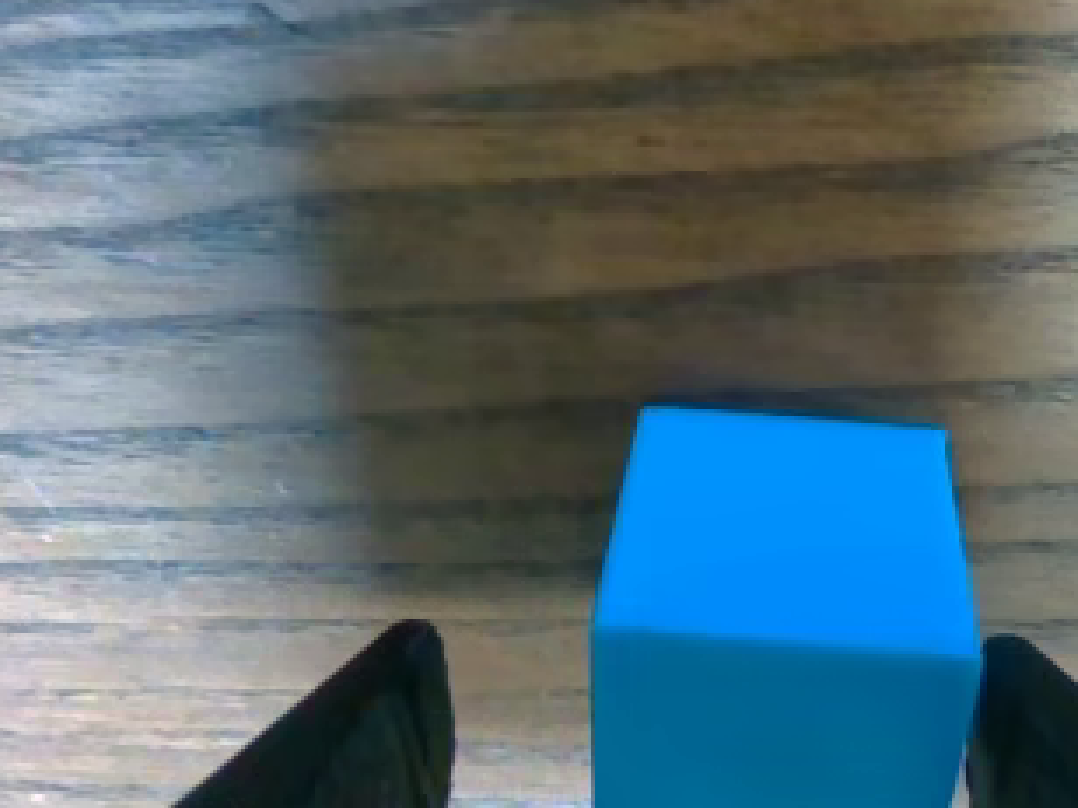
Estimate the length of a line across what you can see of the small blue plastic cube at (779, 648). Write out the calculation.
Real span ~ 2.6 cm
Edges: (592, 630), (979, 668)
Apparent span = sqrt((979 - 592)**2 + (668 - 630)**2) = 389 px
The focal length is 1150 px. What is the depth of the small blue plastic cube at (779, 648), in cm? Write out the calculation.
Distance from the camera = focal length * real span / apparent span = 1150 * 2.6 / 389 = 7.7 cm
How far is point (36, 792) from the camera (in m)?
0.129
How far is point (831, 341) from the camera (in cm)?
9.2
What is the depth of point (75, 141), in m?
0.088
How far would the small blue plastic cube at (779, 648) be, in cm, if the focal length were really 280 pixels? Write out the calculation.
Distance from the camera = focal length * real span / apparent span = 280 * 2.6 / 389 = 1.9 cm
